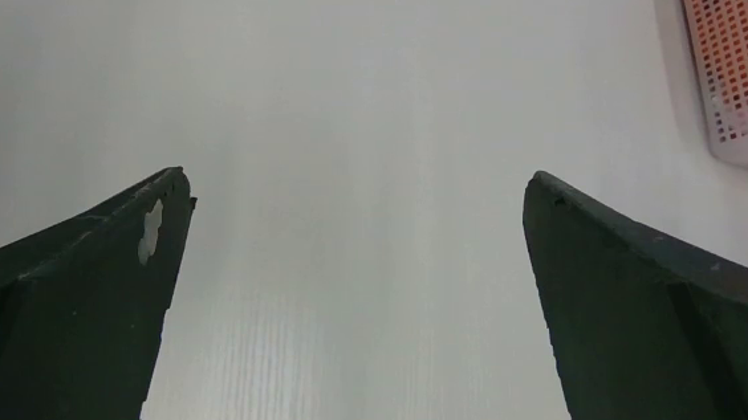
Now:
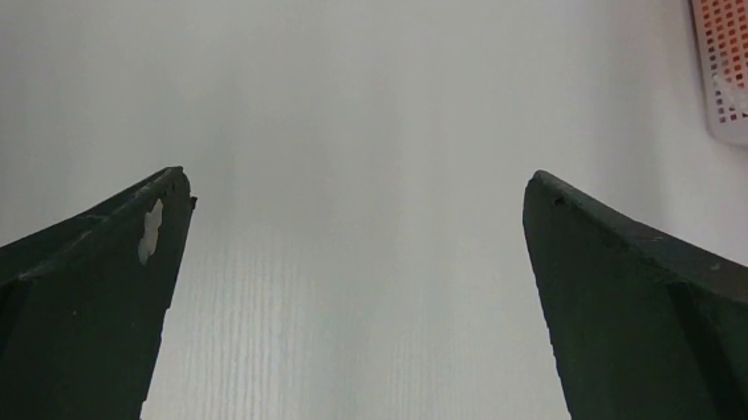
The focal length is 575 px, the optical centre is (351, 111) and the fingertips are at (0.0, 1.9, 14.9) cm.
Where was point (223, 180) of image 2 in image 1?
[227, 188]
